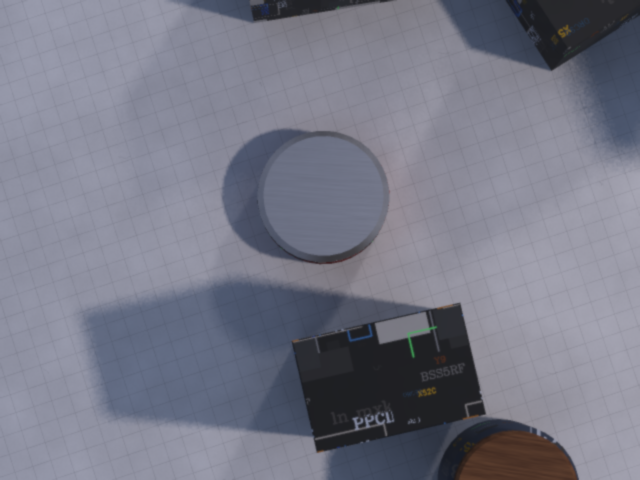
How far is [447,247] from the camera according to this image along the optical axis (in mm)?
1129

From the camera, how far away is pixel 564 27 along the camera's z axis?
1060 mm

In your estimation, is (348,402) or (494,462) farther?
(494,462)

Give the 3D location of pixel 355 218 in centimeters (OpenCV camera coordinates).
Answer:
(2.3, -1.4, 109.5)

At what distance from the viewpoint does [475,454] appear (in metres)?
1.019

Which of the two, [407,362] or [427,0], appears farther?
[427,0]

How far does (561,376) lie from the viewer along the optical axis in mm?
1124

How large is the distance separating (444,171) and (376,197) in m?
0.062

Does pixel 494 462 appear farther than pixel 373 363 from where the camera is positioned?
Yes

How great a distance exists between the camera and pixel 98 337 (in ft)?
3.691

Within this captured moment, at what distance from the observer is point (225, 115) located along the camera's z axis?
1134mm

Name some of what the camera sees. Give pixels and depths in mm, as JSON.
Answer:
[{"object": "box", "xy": [388, 377], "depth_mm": 954}]

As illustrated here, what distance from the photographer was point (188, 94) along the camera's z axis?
1.135m

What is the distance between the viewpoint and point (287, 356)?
1124mm

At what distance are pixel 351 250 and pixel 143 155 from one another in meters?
0.156

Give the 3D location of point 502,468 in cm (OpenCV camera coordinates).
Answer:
(10.9, 13.6, 101.9)

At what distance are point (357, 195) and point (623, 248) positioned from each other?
0.599 ft

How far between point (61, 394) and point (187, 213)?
0.475 feet
